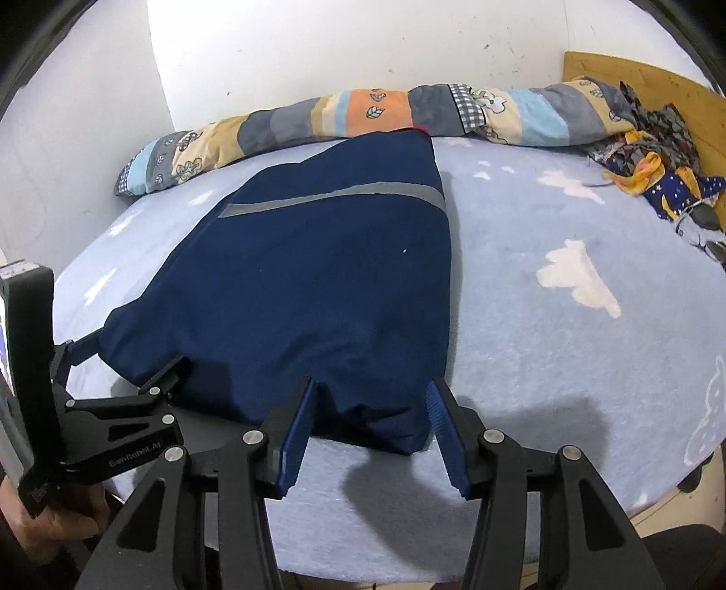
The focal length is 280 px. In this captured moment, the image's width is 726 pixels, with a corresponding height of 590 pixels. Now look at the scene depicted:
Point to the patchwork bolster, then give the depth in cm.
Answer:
(363,114), 56.9 cm

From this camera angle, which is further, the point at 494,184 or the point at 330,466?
the point at 494,184

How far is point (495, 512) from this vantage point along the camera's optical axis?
0.05m

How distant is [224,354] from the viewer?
0.521 ft

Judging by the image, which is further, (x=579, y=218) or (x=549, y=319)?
(x=579, y=218)

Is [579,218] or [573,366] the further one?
[579,218]

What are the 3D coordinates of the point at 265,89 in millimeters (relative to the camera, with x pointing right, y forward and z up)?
(-443, 868, 945)

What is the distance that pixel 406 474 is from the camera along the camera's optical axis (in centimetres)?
13.5

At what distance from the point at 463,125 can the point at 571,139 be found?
0.29 metres

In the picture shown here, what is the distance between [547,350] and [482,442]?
132 millimetres

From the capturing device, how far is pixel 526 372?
0.523ft

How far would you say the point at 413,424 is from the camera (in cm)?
13.0

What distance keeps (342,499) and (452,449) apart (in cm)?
9.1

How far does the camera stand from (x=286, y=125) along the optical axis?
1.950 feet

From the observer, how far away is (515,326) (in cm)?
18.4

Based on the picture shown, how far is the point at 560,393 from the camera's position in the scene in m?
0.14

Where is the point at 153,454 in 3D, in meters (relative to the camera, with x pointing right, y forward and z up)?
(-0.098, 0.086, -0.066)

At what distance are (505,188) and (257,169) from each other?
1.866ft
